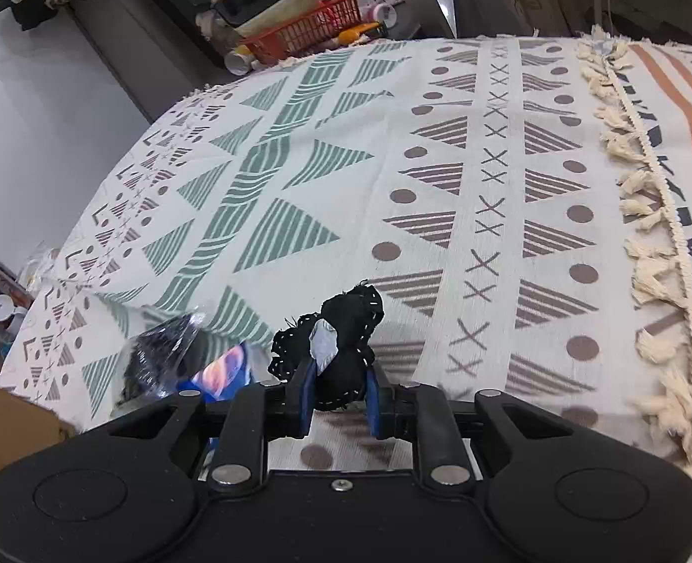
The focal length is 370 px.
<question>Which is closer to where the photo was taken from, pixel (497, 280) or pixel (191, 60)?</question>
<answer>pixel (497, 280)</answer>
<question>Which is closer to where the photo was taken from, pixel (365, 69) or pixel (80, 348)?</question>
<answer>pixel (80, 348)</answer>
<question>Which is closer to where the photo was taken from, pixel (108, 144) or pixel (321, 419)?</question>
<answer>pixel (321, 419)</answer>
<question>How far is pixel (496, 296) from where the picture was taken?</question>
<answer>approximately 192 millimeters</answer>
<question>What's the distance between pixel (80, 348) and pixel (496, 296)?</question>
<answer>approximately 399 millimeters</answer>
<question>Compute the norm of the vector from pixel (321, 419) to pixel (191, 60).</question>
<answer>approximately 763 millimeters</answer>
